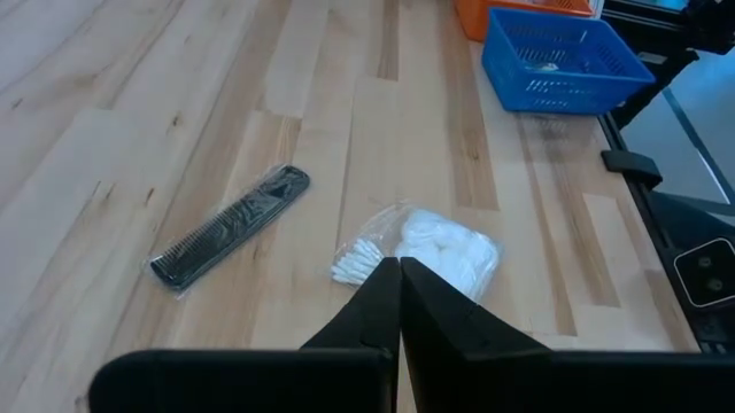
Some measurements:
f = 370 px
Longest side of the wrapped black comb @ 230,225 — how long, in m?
About 0.126 m

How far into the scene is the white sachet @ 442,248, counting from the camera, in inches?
About 10.2 in

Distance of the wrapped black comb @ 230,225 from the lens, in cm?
About 26.3 cm

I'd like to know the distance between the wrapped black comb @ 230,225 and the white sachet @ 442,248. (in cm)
About 15.0 cm

